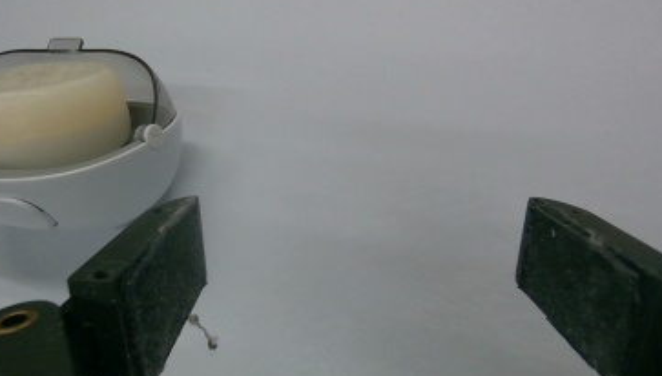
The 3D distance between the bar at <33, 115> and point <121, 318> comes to 12.7 centimeters.
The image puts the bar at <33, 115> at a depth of 15.0 centimeters.
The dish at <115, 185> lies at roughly 15.6 centimeters from the camera.
